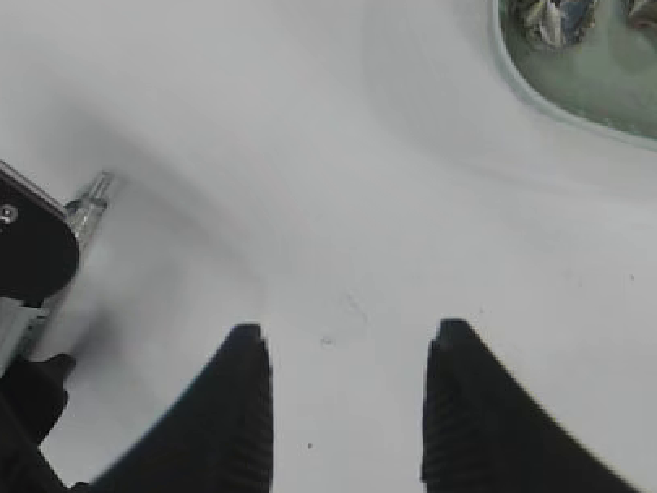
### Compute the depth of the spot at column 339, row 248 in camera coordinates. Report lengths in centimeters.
33.1 cm.

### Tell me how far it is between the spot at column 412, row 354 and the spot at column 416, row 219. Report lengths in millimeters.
55 mm.

